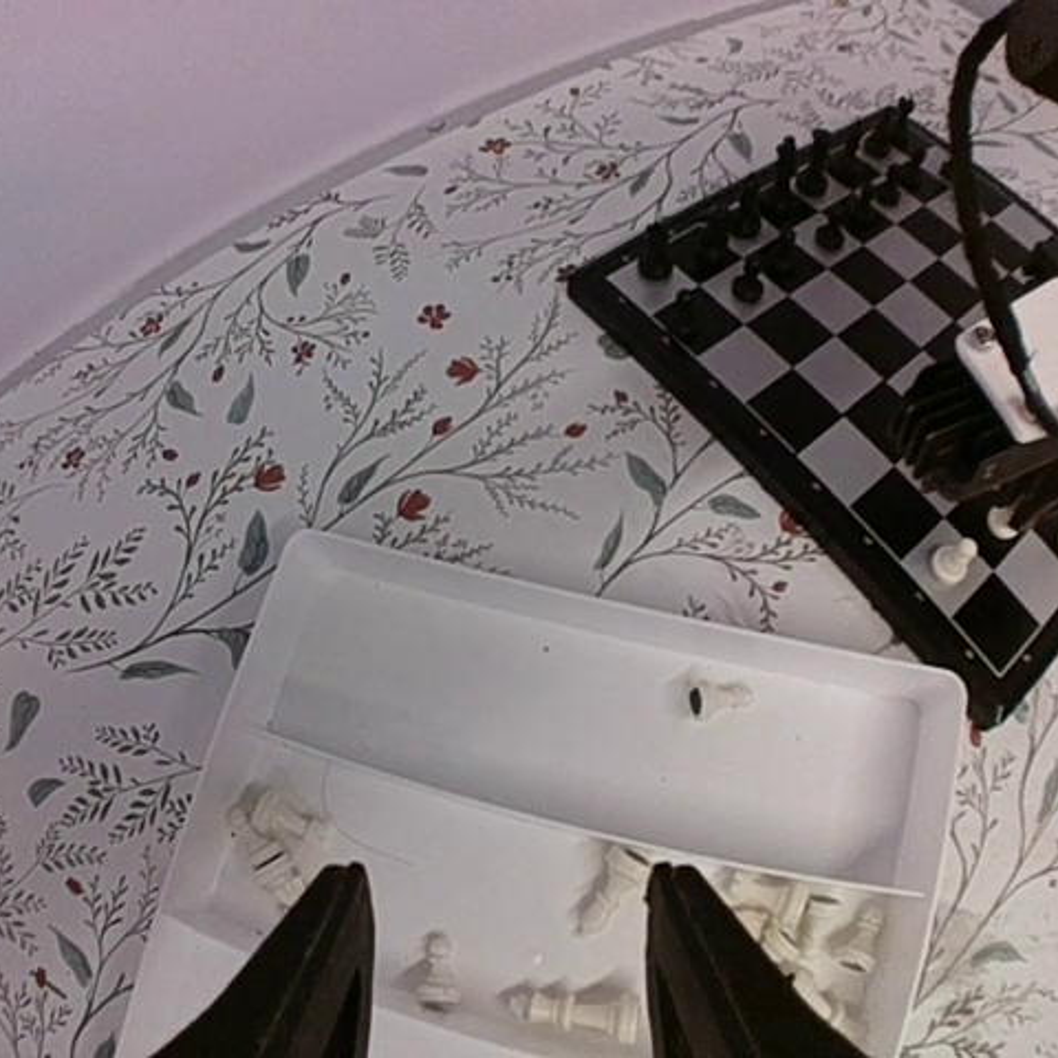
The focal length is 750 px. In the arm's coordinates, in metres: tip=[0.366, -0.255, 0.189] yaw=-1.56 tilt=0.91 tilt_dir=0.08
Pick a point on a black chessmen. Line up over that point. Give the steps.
Black chessmen: pixel (746, 219)
Where the gripper would land: (556, 876)
Gap right in the image ≈ 0.107 m
Gap up in the image ≈ 0.298 m
Image right, in the arm's axes = (cos(yaw), sin(yaw)) = (cos(-1.56), sin(-1.56)) = (0.011, -1.000)
Image up, in the arm's axes = (-sin(yaw), cos(yaw)) = (1.000, 0.011)
Move = gap right · image right + gap up · image up = 0.107 · (0.011, -1.000) + 0.298 · (1.000, 0.011) = (0.299, -0.104) m
New position = tip + move = (0.366, -0.255) + (0.299, -0.104) = (0.665, -0.359) m
Length of the move = √(0.299² + (-0.104)²) = 0.317 m
Lined up to begin with (within 0.02 m)? 0.317 ≥ 0.02, so no
